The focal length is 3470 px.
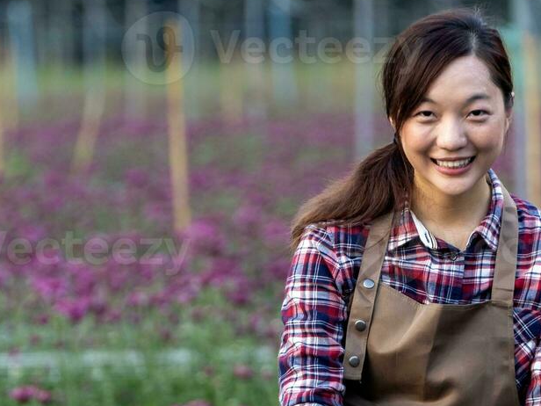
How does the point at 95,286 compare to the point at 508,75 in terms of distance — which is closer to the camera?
the point at 508,75

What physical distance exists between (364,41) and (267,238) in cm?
1029

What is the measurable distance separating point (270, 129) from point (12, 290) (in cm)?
2479

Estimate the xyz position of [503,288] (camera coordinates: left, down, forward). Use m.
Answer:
(-0.38, 0.14, 5.59)

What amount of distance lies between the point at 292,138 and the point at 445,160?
30043mm

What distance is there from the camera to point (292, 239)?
596 centimetres

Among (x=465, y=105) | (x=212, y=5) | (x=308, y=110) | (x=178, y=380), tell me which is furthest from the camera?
(x=212, y=5)

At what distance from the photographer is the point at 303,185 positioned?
83.8 ft

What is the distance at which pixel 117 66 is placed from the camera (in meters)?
79.6

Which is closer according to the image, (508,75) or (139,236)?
(508,75)

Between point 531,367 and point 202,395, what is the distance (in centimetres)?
584

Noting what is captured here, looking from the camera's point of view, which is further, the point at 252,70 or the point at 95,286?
the point at 252,70

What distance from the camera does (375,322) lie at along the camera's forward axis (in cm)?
559

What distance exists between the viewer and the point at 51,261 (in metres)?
15.6

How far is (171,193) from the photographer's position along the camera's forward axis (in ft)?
80.7

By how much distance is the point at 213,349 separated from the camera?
12.4 metres

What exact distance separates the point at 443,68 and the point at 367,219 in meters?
0.46

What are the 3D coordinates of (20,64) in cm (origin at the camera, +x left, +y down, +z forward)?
(428, -237, 5932)

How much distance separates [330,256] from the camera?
18.5ft

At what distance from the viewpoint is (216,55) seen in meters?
68.8

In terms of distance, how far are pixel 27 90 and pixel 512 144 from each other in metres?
27.3

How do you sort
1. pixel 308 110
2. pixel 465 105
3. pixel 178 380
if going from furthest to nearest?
pixel 308 110
pixel 178 380
pixel 465 105

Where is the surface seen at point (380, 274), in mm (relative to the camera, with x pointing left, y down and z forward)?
(-180, 117, 5654)
